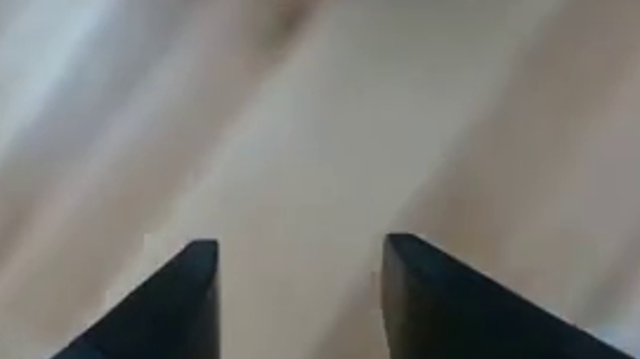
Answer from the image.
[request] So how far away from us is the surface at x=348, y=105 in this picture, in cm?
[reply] About 35.9 cm.
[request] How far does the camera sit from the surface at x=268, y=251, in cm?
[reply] About 35.2 cm.
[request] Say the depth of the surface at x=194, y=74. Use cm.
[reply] About 34.8 cm.
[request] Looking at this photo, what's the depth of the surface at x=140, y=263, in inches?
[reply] About 13.5 in.
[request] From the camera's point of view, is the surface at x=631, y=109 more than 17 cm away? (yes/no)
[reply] Yes.
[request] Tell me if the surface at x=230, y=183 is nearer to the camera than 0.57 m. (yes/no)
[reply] Yes.
